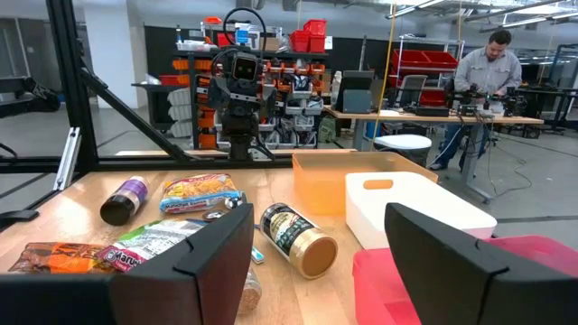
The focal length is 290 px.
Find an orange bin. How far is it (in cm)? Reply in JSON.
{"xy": [321, 170], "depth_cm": 68.8}
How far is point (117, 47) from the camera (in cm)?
452.1
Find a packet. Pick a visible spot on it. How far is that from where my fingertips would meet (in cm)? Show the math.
Where the fingertips would meet: at (319, 213), depth ≈ 10.9 cm
Packet: at (193, 193), depth ≈ 51.0 cm
Ahead = object depth − fingertip depth = 51.0 − 10.9 = 40.1 cm
Right of the fingertips ≈ -18.0 cm
Down from the fingertips ≈ 3.3 cm
Total distance = √(ahead² + right² + down²) = √(40.1² + (-18.0)² + 3.3²) = 44.1 cm
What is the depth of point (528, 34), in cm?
466.9
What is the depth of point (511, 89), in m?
2.653
